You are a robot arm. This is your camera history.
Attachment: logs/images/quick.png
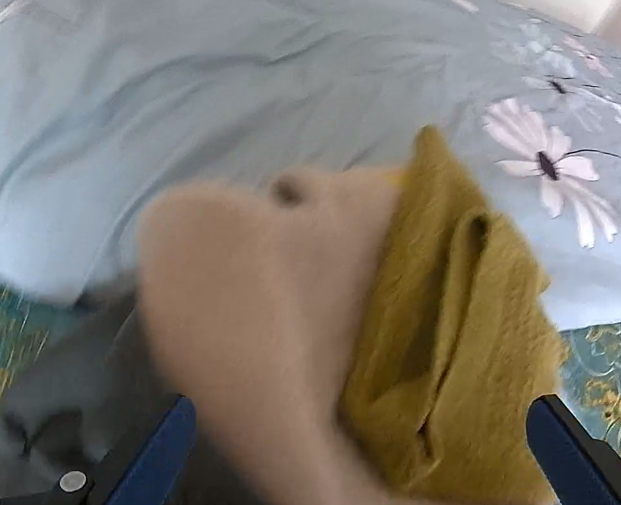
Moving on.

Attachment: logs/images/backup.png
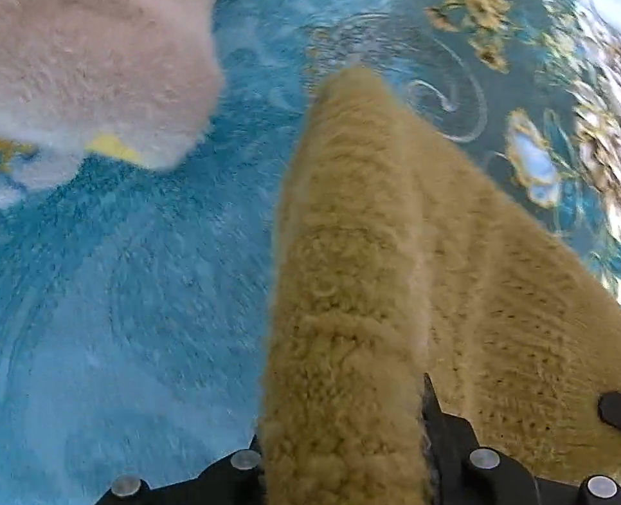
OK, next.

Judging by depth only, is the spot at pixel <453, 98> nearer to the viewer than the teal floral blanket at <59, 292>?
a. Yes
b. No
b.

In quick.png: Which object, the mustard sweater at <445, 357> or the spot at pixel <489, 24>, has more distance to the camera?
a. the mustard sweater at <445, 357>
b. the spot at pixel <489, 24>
b.

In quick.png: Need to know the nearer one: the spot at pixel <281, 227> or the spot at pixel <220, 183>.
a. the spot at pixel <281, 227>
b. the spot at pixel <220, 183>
a.

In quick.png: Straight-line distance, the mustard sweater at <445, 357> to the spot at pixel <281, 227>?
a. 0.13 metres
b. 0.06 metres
a.

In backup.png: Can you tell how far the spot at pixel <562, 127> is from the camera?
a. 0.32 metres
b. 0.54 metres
a.

